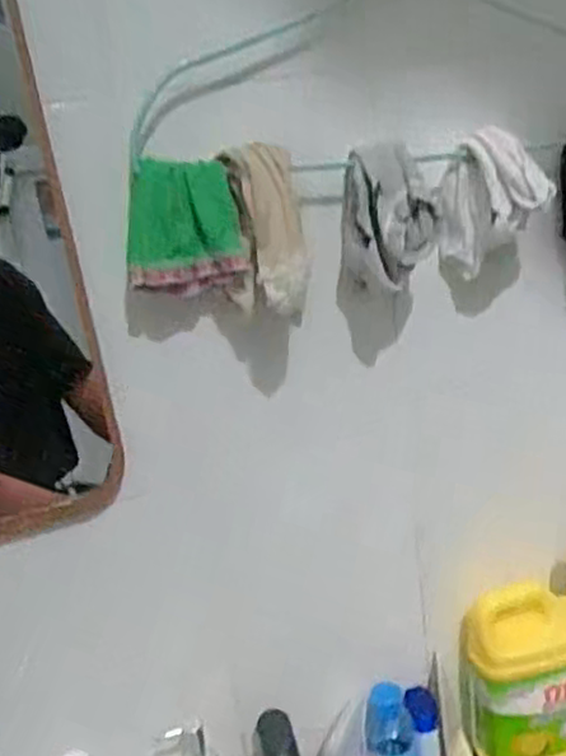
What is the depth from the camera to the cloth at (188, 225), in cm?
56.9
